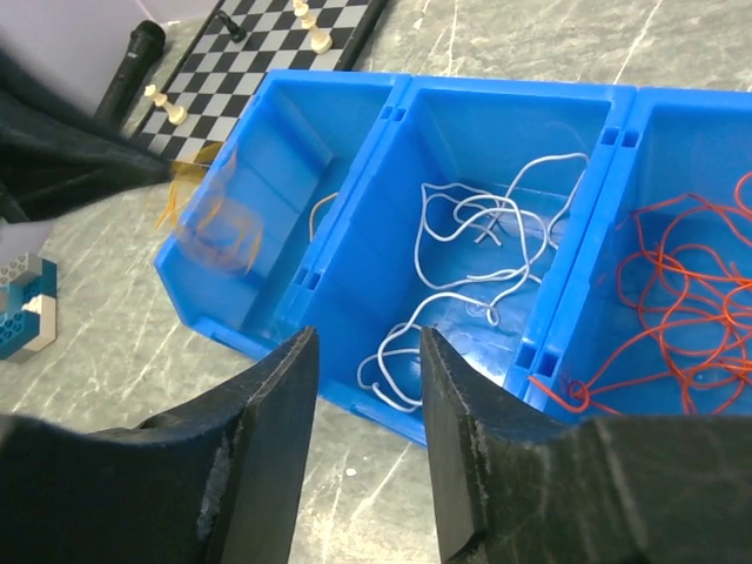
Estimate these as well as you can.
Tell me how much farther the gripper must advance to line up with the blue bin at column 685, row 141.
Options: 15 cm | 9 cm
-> 15 cm
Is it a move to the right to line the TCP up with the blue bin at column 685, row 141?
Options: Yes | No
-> Yes
